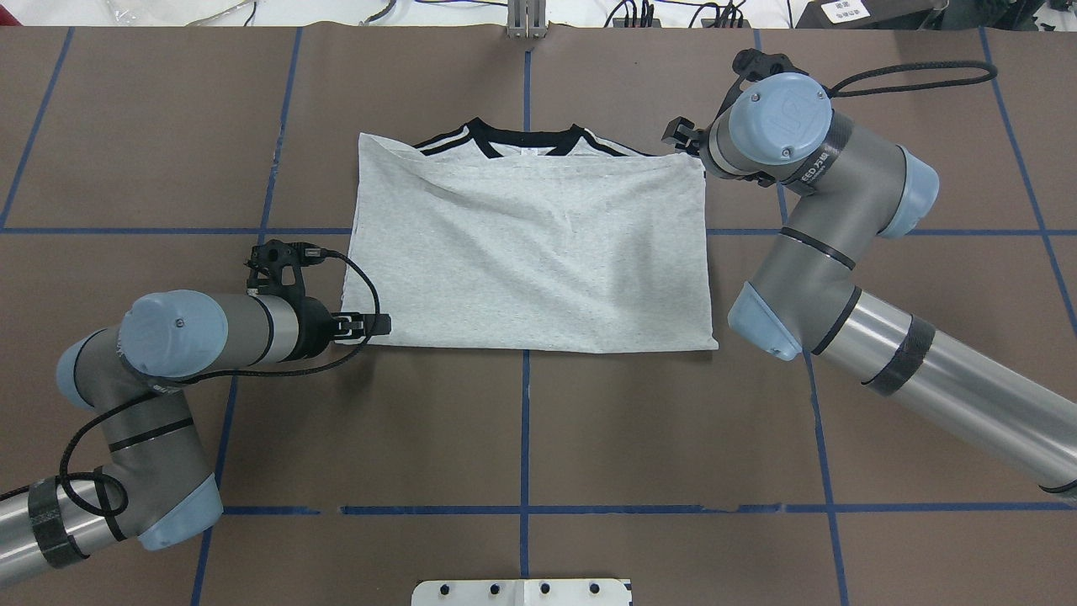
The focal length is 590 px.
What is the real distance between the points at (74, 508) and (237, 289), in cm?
39.2
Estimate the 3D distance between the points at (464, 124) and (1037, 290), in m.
0.906
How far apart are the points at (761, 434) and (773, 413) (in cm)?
3.5
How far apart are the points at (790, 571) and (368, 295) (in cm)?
66.5
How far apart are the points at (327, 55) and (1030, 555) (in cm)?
126.2
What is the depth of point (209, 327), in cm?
52.7
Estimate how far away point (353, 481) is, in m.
0.766
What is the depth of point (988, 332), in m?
0.853
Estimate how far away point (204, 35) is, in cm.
102.6
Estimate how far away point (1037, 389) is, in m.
0.495
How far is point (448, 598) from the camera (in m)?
0.707
